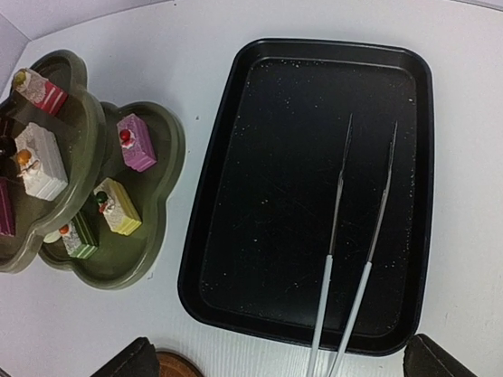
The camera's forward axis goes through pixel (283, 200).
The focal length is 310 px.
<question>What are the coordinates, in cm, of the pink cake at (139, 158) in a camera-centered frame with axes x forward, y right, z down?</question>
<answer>33.8, -16.9, -4.9</answer>
